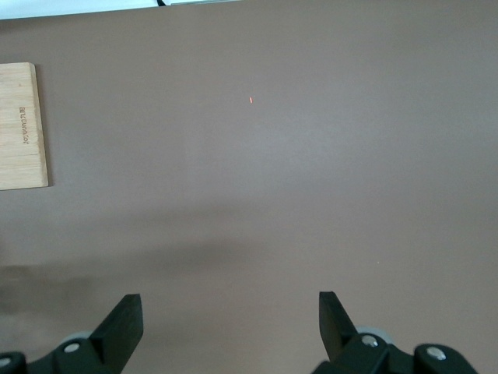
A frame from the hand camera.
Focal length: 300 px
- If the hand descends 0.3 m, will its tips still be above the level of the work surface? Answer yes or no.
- Yes.
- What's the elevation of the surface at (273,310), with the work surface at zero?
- 0.00 m.
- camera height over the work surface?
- 0.59 m.
